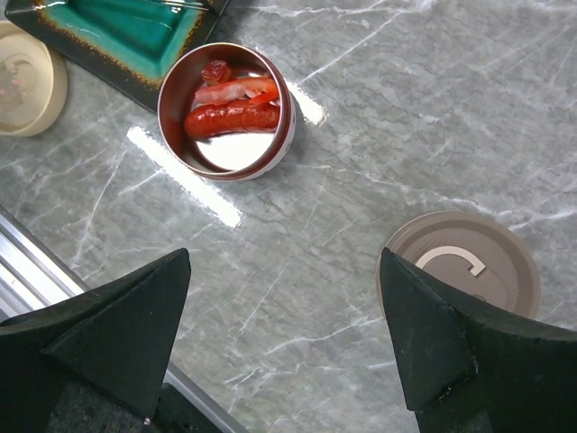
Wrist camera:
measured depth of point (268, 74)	31.3 centimeters
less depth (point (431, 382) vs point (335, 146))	point (431, 382)
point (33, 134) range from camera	38.5 centimeters
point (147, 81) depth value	34.4 centimeters
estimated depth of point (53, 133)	38.4 centimeters
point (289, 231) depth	34.6 centimeters
